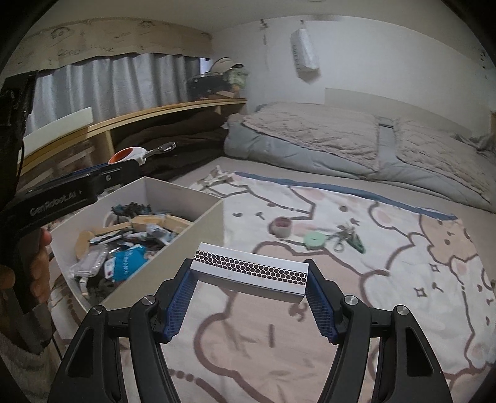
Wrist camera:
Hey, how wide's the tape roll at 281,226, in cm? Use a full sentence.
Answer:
Side to side, the width of the tape roll at 281,226 is about 5.2 cm.
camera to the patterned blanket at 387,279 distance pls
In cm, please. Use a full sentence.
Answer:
The patterned blanket at 387,279 has a depth from the camera of 28.0 cm.
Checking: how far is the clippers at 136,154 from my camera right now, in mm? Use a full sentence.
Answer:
Looking through the camera, the clippers at 136,154 is about 156 mm away.
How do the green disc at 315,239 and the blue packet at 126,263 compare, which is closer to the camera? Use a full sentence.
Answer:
Measured from the camera, the closer of the green disc at 315,239 and the blue packet at 126,263 is the blue packet.
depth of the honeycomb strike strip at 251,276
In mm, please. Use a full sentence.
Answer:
In camera coordinates, the honeycomb strike strip at 251,276 has a depth of 95 mm.
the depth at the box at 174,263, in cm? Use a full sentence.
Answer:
The distance from the camera to the box at 174,263 is 26.7 cm.
